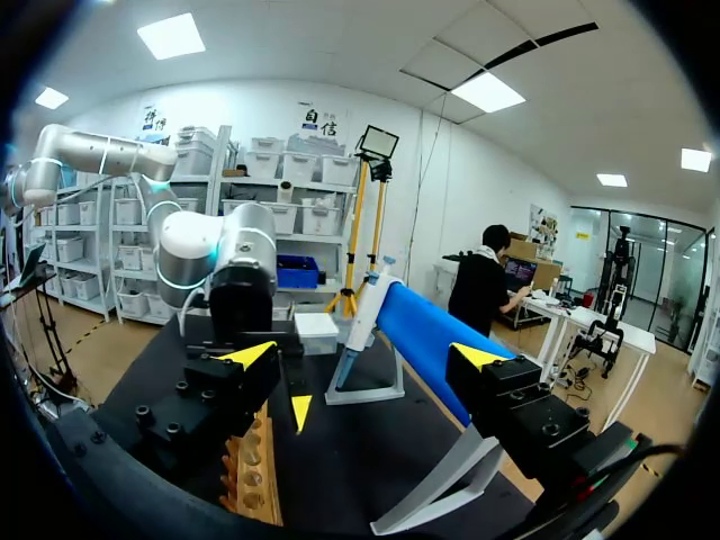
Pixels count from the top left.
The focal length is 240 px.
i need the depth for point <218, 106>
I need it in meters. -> 1.74
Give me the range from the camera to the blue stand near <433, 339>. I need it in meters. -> 0.22
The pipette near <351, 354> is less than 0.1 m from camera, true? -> no
